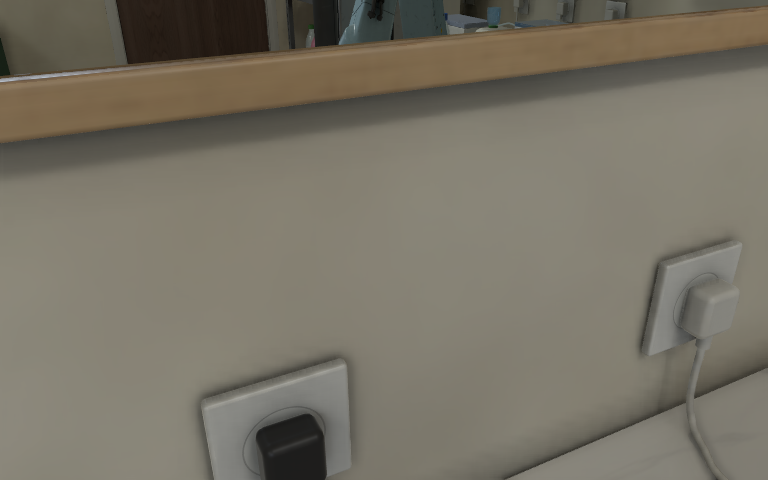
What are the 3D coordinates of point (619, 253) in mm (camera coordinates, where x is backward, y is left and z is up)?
(-455, -168, -10)

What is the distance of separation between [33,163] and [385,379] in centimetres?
23.5

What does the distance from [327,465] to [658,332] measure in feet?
0.915

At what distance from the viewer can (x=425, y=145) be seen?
1.132 feet

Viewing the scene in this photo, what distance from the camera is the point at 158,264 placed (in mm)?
305

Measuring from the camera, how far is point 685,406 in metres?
0.570

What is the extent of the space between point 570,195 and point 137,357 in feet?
0.900

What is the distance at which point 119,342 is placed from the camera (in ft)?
1.024

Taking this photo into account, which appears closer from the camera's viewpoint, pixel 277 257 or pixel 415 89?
pixel 415 89

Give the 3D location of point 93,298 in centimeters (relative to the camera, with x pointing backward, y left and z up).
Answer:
(-29.7, 13.6, -2.7)

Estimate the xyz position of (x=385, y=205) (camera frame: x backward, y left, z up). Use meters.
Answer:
(-0.349, -0.001, 0.019)

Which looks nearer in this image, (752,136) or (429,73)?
(429,73)

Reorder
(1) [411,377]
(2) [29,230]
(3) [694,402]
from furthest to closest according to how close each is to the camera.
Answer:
(3) [694,402]
(1) [411,377]
(2) [29,230]

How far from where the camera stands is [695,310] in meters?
0.484

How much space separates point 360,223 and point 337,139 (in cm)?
5.0

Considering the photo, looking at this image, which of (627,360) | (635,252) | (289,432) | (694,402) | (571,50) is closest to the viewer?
(571,50)

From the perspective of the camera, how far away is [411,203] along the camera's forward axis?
35.6 centimetres

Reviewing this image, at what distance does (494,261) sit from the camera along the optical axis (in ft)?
1.322

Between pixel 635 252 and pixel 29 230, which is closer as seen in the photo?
pixel 29 230

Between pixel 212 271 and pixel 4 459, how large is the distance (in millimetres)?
135

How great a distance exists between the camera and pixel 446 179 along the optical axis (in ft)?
1.183

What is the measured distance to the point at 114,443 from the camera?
0.334 meters

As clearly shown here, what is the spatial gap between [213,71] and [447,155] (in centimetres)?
14.6
